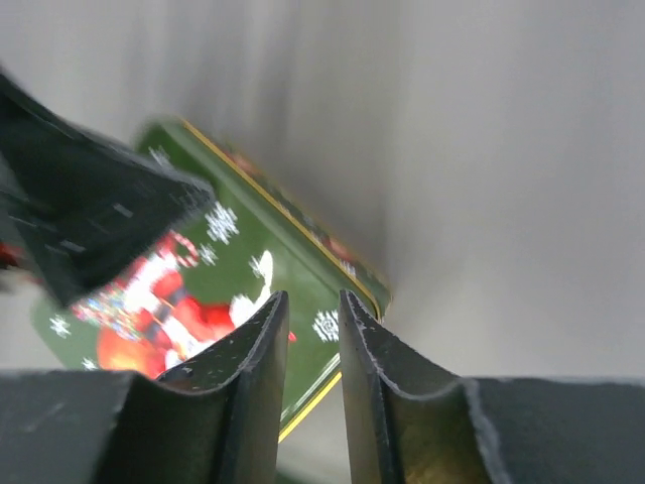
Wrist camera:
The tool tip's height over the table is 10.3 cm.
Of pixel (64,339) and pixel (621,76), pixel (64,339) is higher.
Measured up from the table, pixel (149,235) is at 9.6 cm.
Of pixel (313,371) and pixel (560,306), pixel (560,306) is lower.
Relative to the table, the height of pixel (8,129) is 15.3 cm.
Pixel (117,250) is 11.0 cm above the table.
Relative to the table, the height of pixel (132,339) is 6.4 cm.
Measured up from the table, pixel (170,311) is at 6.4 cm.
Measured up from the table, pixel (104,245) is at 11.6 cm.
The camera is 24.3 cm above the table.
